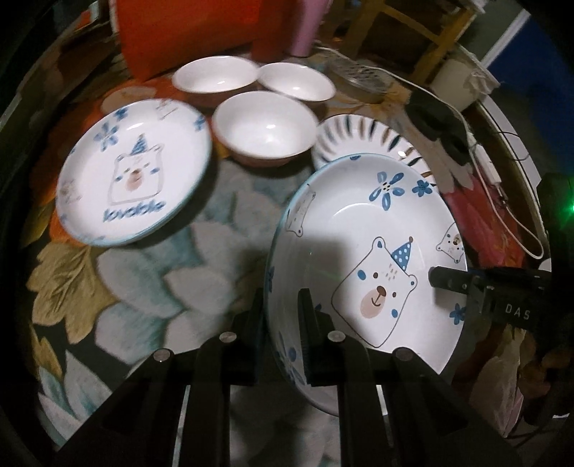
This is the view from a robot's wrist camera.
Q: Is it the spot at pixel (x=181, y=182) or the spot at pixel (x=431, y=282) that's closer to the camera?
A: spot at pixel (x=431, y=282)
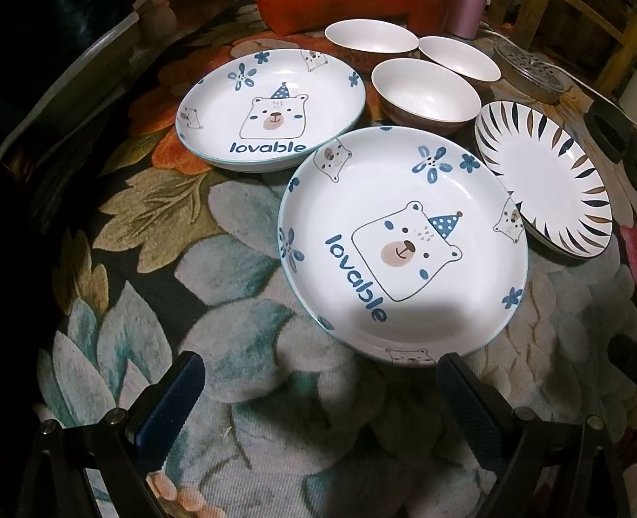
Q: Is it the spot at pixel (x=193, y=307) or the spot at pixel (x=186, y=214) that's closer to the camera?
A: spot at pixel (x=193, y=307)
